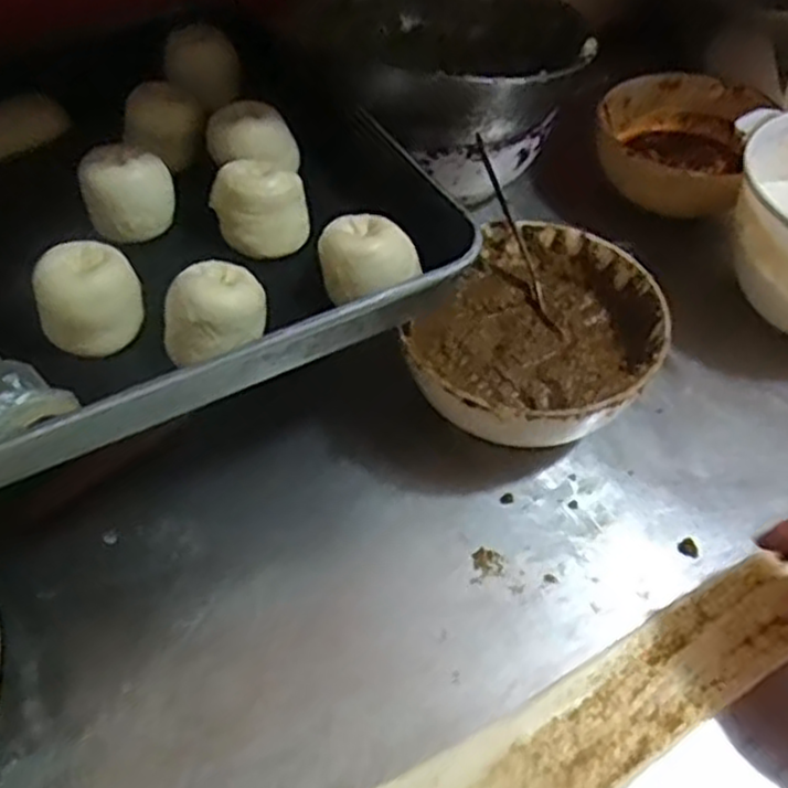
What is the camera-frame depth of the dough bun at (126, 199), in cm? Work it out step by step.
Edges: (121, 143), (121, 244)
Physical size across the line of sight ≈ 6.6 cm
Size in pixels = 244 - 143 = 101 px
Focal length ≈ 840 px
Depth = focal length · physical size / size in pixels = 840 · 6.6 / 101 = 54.9 cm
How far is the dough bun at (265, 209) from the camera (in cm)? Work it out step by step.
Edges: (208, 205), (307, 205)
Physical size across the line of sight ≈ 6.5 cm
Size in pixels = 307 - 208 = 99 px
Depth = focal length · physical size / size in pixels = 840 · 6.5 / 99 = 55.2 cm
